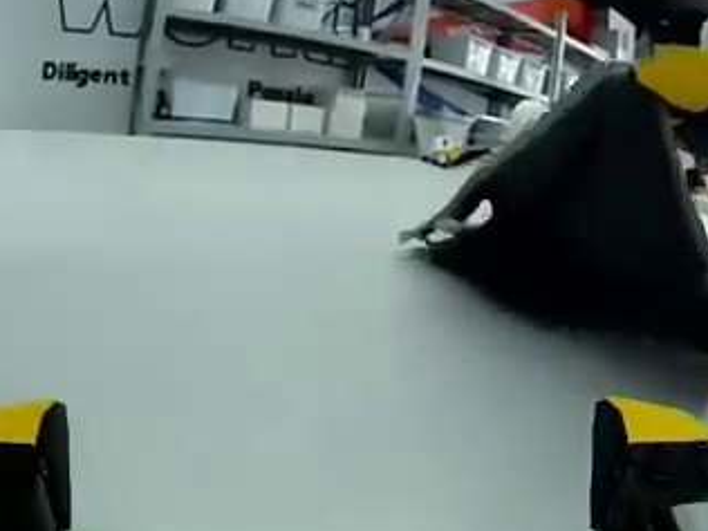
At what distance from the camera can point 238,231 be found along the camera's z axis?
0.44 metres

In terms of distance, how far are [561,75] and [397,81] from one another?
4.764ft

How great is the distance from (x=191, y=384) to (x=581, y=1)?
5.91 meters

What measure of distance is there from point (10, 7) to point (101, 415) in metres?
2.78

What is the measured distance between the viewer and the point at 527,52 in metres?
4.00

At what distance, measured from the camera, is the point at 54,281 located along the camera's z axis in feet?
0.86

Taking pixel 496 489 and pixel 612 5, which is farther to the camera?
pixel 612 5

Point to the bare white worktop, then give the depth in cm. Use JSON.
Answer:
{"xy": [162, 314], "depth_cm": 25.8}

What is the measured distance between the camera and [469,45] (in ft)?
9.65

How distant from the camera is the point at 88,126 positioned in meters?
2.34

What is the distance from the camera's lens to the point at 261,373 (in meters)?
0.22

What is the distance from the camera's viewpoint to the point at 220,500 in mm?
142

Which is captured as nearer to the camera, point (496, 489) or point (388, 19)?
point (496, 489)

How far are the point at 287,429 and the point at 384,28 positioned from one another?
11.227 ft

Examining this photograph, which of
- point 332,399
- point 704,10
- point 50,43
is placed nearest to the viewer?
point 332,399

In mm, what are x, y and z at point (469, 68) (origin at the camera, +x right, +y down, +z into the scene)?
(820, -1345, 3024)

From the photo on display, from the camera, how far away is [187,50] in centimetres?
248.0

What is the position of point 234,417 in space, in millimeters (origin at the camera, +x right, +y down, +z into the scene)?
(-49, 64, 186)

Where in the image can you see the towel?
(599, 225)
